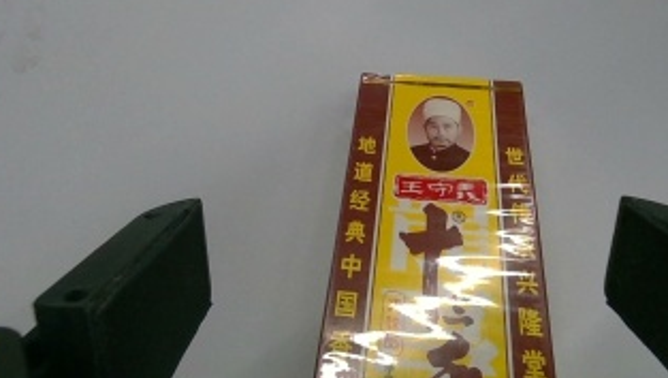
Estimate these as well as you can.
further back: the box at pixel (434, 265) or the spot at (660, 137):
The spot at (660, 137).
the spot at (276, 150) range from camera:
18.2 centimetres.
the spot at (180, 253) range from camera:
8.2 centimetres.
the spot at (547, 191) depth estimate:
16.3 centimetres.
camera depth of the spot at (269, 1):
23.8 centimetres.
the spot at (195, 351) z distance from camera:
14.0 centimetres.
depth reading for the spot at (651, 255):
7.8 centimetres.
